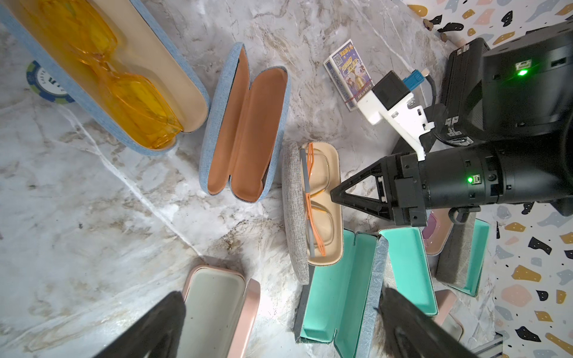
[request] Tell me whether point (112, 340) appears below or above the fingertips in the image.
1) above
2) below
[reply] 2) below
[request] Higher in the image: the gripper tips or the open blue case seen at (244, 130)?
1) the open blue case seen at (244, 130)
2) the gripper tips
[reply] 1) the open blue case seen at (244, 130)
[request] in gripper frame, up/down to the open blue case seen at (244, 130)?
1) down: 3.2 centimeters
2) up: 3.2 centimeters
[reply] 2) up: 3.2 centimeters
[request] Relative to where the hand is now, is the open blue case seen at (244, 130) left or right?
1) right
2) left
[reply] 2) left
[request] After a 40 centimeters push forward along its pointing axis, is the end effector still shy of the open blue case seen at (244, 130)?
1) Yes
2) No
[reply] 2) No
